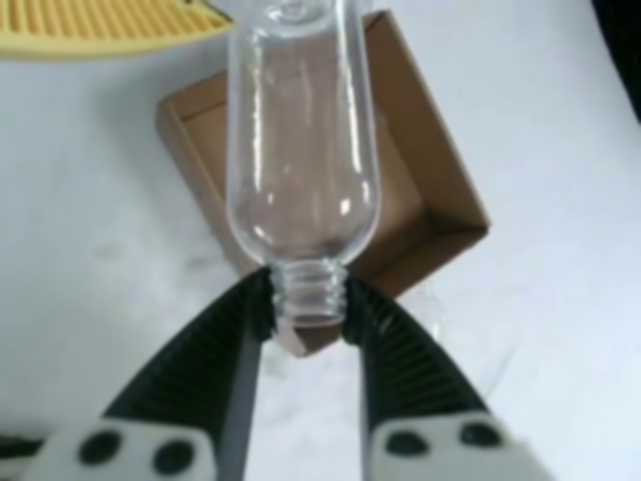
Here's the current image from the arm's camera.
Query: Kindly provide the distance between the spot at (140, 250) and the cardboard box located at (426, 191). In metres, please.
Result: 0.196 m
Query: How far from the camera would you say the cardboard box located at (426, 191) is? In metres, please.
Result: 0.327 m
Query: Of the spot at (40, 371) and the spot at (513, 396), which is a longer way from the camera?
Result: The spot at (513, 396)
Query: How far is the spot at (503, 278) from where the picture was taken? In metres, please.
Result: 0.368 m
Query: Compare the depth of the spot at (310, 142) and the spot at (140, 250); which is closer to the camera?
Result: The spot at (310, 142)
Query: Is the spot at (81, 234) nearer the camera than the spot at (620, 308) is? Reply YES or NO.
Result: YES
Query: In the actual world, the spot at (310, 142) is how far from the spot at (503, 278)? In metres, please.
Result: 0.279 m
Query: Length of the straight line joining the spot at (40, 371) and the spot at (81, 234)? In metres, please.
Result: 0.076 m
